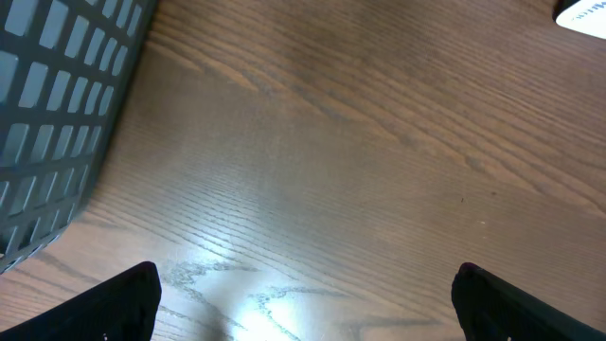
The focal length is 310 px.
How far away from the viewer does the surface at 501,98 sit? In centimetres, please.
34.5
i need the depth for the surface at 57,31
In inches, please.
6.8
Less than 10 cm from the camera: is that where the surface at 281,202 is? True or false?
False
